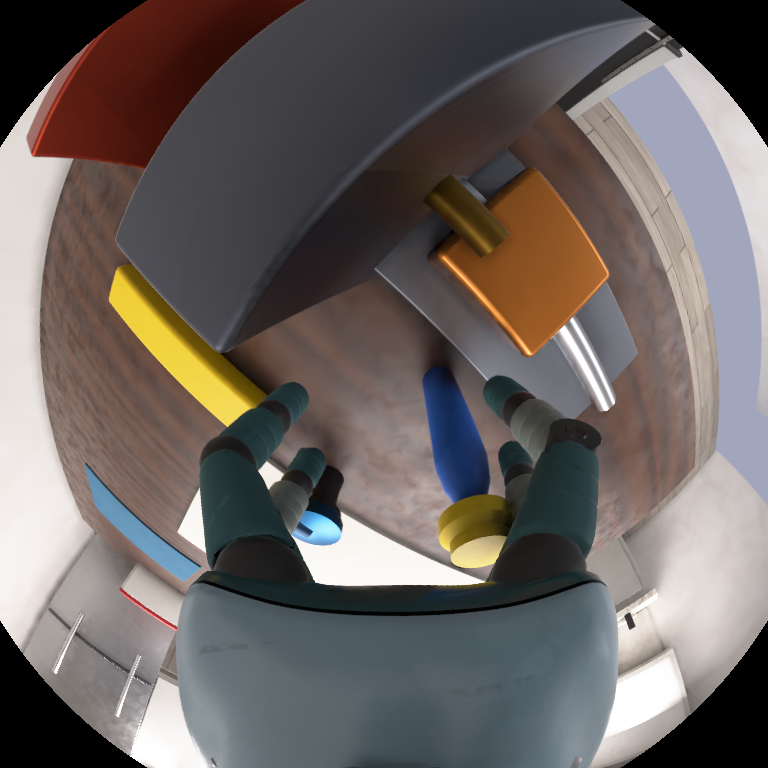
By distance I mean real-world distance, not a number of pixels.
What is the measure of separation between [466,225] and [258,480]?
0.333ft

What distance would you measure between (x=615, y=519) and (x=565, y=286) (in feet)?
1.670

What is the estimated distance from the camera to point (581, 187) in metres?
0.153

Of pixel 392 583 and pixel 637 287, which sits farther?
pixel 392 583

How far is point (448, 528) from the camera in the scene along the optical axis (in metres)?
0.095

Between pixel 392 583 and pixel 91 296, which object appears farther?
pixel 392 583

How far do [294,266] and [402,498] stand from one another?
1.029ft

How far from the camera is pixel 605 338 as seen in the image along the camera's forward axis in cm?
16.7

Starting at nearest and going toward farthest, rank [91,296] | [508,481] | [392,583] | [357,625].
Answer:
[357,625]
[508,481]
[91,296]
[392,583]

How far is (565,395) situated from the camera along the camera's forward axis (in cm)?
19.1

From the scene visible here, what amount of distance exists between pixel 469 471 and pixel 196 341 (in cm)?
25.9

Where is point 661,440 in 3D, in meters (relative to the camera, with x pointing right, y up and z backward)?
(0.431, -0.088, -0.257)

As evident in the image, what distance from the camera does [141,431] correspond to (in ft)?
0.999

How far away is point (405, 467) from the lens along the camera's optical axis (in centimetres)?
28.5

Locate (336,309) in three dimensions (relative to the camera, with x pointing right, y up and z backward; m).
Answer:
(-0.040, 0.062, -0.220)

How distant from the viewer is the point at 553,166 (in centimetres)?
15.0

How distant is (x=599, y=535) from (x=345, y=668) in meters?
0.601

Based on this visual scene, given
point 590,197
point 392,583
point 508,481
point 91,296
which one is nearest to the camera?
point 508,481

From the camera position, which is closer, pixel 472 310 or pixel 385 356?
pixel 472 310

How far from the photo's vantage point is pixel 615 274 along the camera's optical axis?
7.17 inches

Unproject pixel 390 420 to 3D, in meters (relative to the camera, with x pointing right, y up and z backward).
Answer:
(0.006, -0.035, -0.261)

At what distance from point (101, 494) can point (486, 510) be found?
0.987 meters

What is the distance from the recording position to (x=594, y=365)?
0.467 feet
